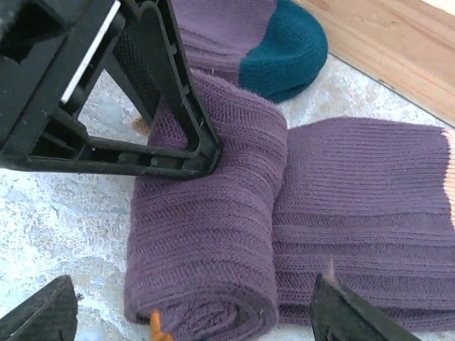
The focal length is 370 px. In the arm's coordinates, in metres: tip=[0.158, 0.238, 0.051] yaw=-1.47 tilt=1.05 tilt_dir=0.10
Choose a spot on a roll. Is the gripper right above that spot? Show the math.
Roll: at (201, 237)
Where the gripper would land: (192, 314)
Gap right in the image ≈ 0.003 m
Gap up in the image ≈ 0.023 m
Image right, in the arm's axes = (cos(yaw), sin(yaw)) = (cos(-1.47), sin(-1.47)) = (0.101, -0.995)
Image up, in the arm's axes = (-sin(yaw), cos(yaw)) = (0.995, 0.101)
Move = gap right × image right + gap up × image up = 0.003 × (0.101, -0.995) + 0.023 × (0.995, 0.101) = (0.023, -0.001) m
Target = tip + move = (0.158, 0.238) + (0.023, -0.001) = (0.181, 0.237) m
Distance to move = √(0.023² + (-0.001)²) = 0.023 m
Lined up (within 0.02 m)? 0.023 ≥ 0.02, so no
